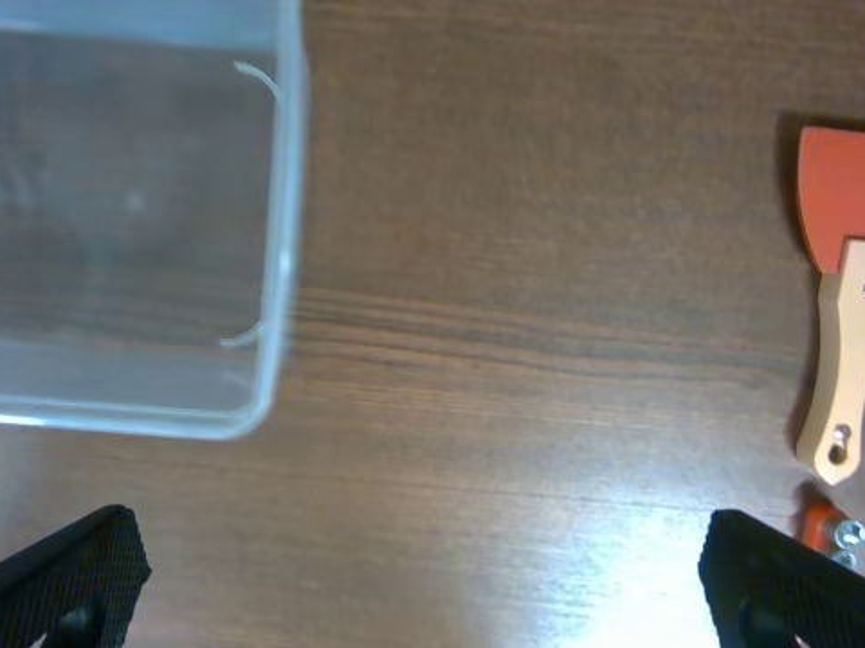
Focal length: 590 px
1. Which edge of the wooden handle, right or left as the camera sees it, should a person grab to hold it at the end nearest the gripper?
Left
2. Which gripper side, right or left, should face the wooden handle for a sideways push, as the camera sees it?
Right
